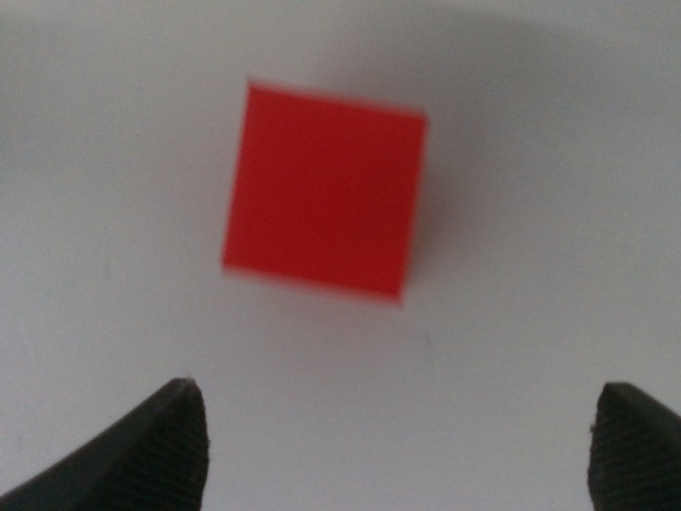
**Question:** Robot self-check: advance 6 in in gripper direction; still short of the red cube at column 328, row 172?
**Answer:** Nope

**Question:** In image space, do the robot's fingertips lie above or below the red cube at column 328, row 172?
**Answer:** Below

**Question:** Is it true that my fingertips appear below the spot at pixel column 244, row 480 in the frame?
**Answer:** Nope

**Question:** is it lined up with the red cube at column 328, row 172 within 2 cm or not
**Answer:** Nope

